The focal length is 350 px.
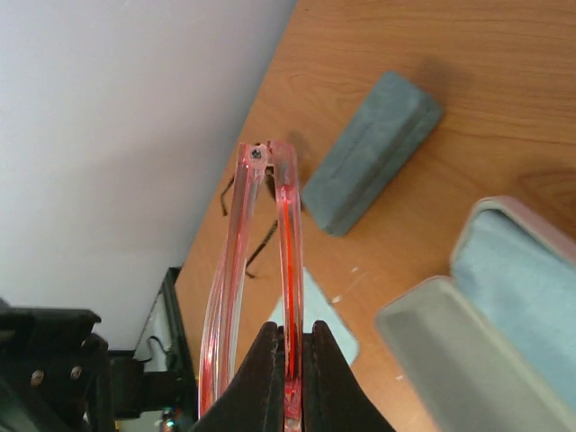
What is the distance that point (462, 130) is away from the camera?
0.945ft

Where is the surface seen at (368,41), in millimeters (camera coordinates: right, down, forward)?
(96, -205, 415)

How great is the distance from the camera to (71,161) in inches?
25.83

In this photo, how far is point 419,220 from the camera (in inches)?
11.89

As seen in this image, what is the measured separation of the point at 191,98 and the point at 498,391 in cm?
66.0

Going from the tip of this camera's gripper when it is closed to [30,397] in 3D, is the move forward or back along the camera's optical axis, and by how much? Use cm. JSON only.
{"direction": "forward", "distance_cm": 7.8}

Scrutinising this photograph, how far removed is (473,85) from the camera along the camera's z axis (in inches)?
11.33

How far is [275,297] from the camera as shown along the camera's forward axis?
455 millimetres

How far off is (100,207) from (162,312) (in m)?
0.274

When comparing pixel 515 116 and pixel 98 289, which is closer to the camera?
pixel 515 116

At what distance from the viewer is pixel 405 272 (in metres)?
0.302

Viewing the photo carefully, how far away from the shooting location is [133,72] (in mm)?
626

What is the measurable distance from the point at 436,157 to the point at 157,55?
0.542 metres

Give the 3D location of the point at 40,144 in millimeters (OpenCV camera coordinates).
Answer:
(-442, -125, 624)

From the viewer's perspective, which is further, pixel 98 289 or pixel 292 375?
pixel 98 289

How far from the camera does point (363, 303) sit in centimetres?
33.4

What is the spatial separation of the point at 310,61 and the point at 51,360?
47.5cm

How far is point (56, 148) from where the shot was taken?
2.089 ft

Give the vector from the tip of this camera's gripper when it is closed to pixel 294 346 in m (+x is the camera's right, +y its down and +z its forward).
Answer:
(0.000, -0.002, -0.015)

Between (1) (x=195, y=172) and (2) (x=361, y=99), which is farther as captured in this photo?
(1) (x=195, y=172)

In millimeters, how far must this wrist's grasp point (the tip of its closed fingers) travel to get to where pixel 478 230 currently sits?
177

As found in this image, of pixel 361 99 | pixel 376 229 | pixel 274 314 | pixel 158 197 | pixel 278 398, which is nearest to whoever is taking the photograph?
pixel 278 398

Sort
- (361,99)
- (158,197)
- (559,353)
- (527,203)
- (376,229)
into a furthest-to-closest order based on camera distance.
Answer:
(158,197) > (361,99) > (376,229) > (527,203) > (559,353)

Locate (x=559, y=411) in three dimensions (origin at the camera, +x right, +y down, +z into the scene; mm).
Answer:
(147, 107, 189)

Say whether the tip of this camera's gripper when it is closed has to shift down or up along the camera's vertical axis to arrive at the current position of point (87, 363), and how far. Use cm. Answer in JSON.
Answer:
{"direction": "down", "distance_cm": 5.8}

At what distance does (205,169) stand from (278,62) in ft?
0.917

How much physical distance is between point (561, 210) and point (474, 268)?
0.062 metres
